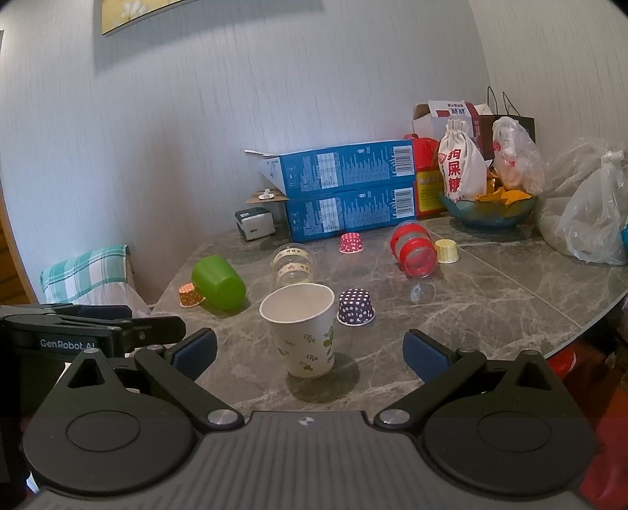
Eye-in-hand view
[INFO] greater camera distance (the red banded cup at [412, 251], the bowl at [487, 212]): The bowl.
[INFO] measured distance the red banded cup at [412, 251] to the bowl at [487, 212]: 23 cm.
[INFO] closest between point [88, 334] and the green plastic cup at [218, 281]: Point [88, 334].
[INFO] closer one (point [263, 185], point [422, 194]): Point [422, 194].
